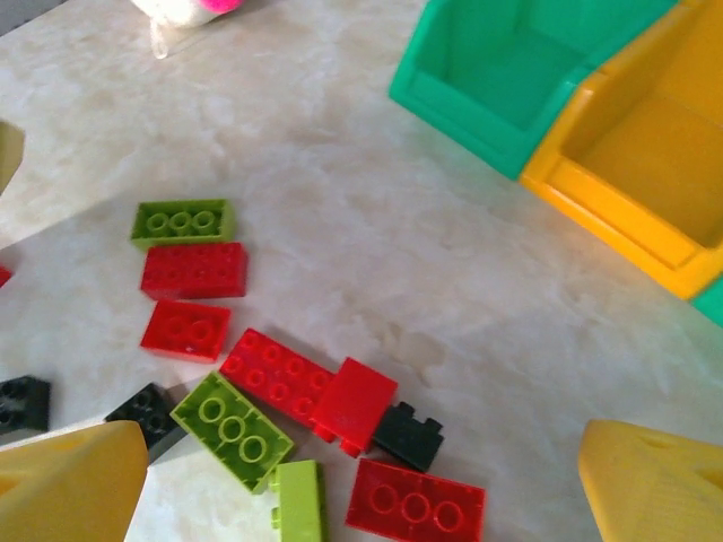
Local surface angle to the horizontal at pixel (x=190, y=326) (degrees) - 4 degrees
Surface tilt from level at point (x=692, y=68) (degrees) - 83 degrees
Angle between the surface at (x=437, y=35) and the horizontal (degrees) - 88 degrees
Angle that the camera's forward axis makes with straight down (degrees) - 28 degrees
